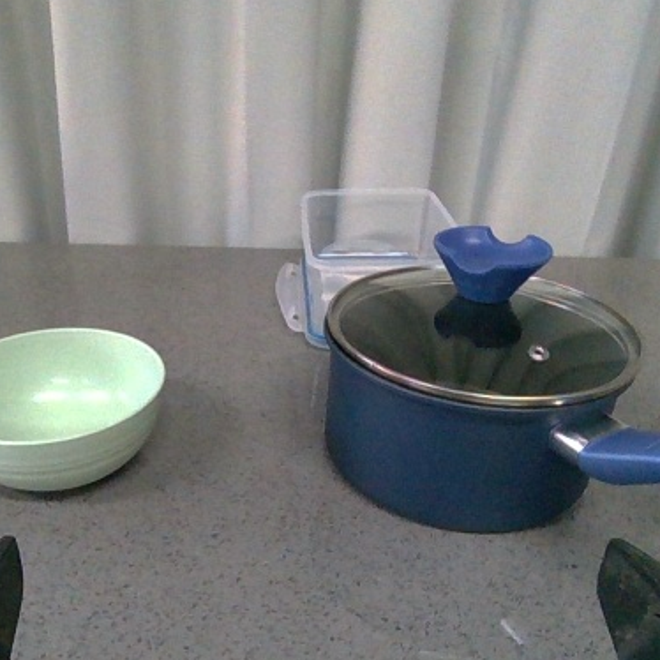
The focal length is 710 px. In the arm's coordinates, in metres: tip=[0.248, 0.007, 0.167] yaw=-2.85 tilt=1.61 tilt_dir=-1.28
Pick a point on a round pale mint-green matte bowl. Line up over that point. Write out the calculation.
Round pale mint-green matte bowl: at (48, 406)
Spot straight below the gripper: below the image
Error right in the image ≈ -0.139 m
Error up in the image ≈ 0.330 m
Image right, in the arm's axes = (cos(yaw), sin(yaw)) = (cos(-2.85), sin(-2.85)) = (-0.958, -0.287)
Image up, in the arm's axes = (-sin(yaw), cos(yaw)) = (0.287, -0.958)
Move = error right × image right + error up × image up = -0.139 × (-0.958, -0.287) + 0.330 × (0.287, -0.958) = (0.228, -0.276) m
New position = tip + move = (0.248, 0.007) + (0.228, -0.276) = (0.476, -0.269) m
Length of the move = √(0.228² + (-0.276)²) = 0.358 m
Lined up already (within 0.02 m)? 0.358 ≥ 0.02, so no
